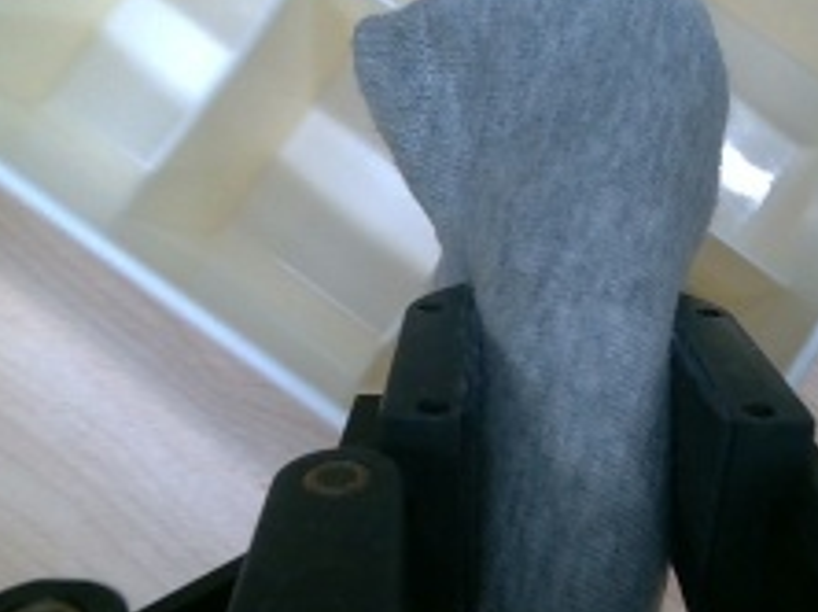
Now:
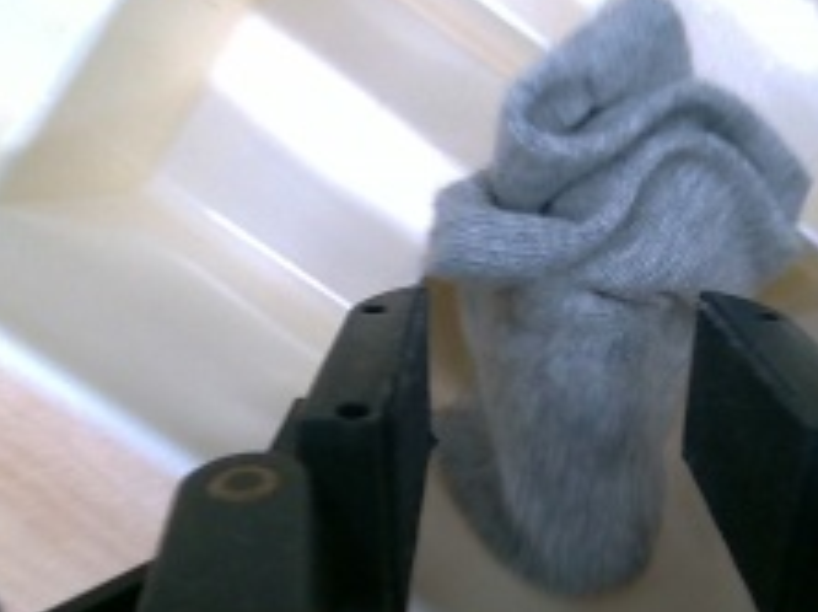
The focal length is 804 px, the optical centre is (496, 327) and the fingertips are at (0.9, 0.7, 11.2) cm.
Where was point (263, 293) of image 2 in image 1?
[310, 316]
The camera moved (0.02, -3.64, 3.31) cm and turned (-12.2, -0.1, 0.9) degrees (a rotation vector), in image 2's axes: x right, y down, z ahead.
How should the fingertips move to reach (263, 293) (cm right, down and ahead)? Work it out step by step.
In image 1: (310, 316)
Lens distortion: small
With the camera's turn undone = (310, 316) rotated by (12.2, 0.1, -0.9) degrees = (305, 145)
Disparity in y = 145 - 293 = -148 px
Pixels from centre = 145 - 327 = -182 px
Depth = (focal length × move down - pixels from centre × move ahead) / disparity = (804 × (-3.64) - (-182) × 3.31) / (-148) = (-2926.56 - (-602.42)) / (-148) = -2324.14 / (-148) = 15.7 cm
Right of the camera = (x - centre x) × depth / focal length = (263 - 496) × 15.7 / 804 = -4.5 cm
Down from the camera = (y - centre y) × depth / focal length = (293 - 327) × 15.7 / 804 = -0.7 cm
Offset = (right, down, depth) - fingertips = (-4.5, -0.7, 15.7) - (0.9, 0.7, 11.2) = (-5.4, -1.4, 4.5) cm
Would the fingertips close on that exact spot? no
